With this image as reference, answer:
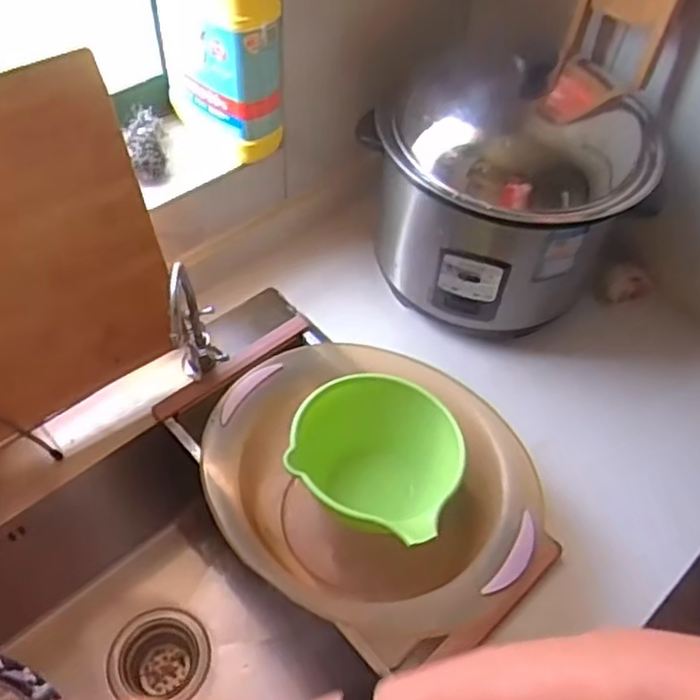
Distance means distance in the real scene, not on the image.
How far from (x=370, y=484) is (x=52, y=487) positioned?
32.1cm

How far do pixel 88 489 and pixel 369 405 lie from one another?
1.352 feet

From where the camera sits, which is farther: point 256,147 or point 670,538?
point 670,538

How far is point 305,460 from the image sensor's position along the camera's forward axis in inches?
26.96

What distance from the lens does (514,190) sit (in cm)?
69.5

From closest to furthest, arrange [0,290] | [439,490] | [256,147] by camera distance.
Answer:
[0,290] < [439,490] < [256,147]

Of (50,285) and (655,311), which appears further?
(655,311)

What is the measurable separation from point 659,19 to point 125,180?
53.7cm

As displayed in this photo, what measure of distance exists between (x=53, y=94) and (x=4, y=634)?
58.5 cm

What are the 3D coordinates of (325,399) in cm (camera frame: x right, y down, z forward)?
(-2.4, 4.8, 68.1)

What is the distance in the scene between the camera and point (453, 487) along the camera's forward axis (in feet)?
2.085

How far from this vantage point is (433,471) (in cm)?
65.7

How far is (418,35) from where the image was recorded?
0.960 meters

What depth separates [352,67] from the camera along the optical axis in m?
1.053

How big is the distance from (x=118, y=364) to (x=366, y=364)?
26.4cm

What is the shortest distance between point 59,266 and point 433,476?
0.386 m

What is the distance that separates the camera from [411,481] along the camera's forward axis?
670mm

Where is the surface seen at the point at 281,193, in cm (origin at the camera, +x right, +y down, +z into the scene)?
(-8.5, -19.4, 85.8)

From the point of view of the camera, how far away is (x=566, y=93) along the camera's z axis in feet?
2.492

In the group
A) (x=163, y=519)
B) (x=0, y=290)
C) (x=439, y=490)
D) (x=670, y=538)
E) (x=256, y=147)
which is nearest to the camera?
(x=0, y=290)

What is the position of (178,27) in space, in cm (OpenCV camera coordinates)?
(-17.4, -32.7, 70.5)

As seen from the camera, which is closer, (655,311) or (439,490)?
(439,490)

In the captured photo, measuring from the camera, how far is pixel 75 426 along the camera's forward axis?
0.731 metres
